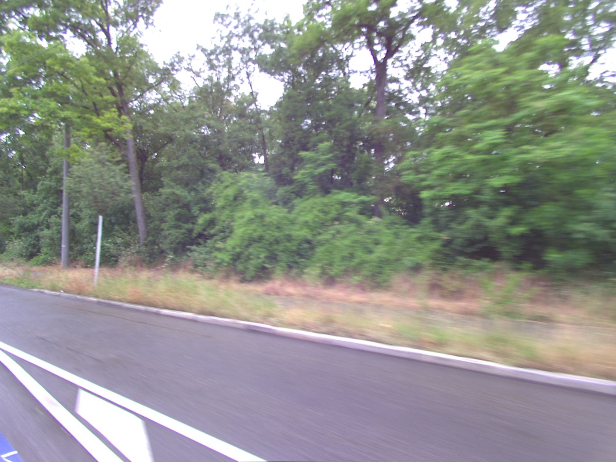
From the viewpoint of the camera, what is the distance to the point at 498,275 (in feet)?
34.1

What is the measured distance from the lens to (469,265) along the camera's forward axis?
11642mm

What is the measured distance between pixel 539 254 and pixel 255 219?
29.9ft

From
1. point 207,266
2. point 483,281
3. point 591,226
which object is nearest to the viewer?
point 591,226

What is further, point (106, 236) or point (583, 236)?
point (106, 236)

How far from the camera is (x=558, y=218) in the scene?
9.46 m

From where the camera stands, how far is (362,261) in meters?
12.7

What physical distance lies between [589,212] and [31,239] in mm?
35937

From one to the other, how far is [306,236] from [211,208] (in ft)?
21.0

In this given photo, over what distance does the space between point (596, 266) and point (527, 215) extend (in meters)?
1.85

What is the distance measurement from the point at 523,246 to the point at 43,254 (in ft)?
113

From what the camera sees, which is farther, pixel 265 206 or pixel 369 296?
pixel 265 206

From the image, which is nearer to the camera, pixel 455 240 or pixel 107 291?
pixel 107 291

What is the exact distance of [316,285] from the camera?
42.9ft

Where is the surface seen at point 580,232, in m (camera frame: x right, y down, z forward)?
(6.70, 0.03, 9.95)

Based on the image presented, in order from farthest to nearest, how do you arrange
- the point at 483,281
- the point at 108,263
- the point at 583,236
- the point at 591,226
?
the point at 108,263
the point at 483,281
the point at 583,236
the point at 591,226

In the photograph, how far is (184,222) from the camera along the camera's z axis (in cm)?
2023

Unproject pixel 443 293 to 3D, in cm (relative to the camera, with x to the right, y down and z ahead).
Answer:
(378, 170, 1106)

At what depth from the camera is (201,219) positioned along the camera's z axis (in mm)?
17604

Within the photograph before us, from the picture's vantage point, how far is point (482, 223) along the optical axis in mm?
10408

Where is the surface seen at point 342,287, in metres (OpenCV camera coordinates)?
(1.09, 1.75, 12.39)

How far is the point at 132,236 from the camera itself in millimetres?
23995

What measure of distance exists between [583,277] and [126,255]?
2014 centimetres
